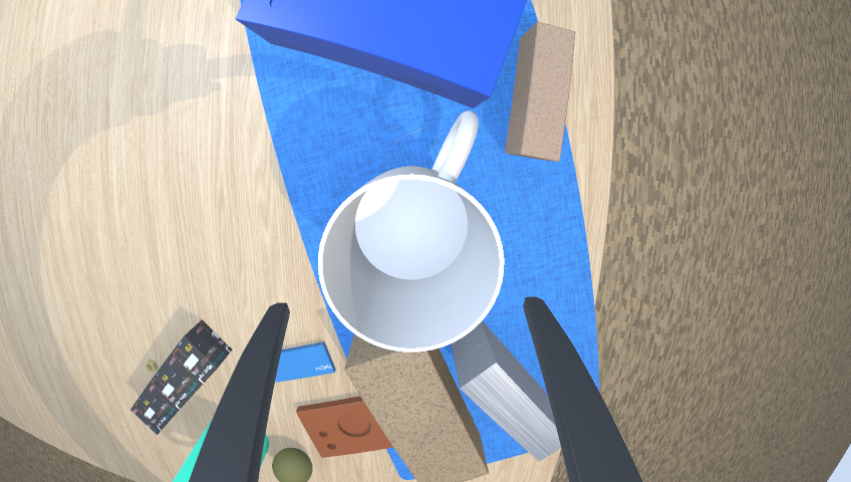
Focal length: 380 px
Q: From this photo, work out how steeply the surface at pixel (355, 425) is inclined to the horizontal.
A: 0°
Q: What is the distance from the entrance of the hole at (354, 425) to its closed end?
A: 0.005 meters
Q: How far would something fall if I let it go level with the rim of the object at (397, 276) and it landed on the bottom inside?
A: 0.106 meters
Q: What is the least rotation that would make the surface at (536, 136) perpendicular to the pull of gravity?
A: 0°
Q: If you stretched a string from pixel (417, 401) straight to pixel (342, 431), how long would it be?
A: 0.118 meters
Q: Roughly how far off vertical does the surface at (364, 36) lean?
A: 90°
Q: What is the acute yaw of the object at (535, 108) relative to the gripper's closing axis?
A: 82°
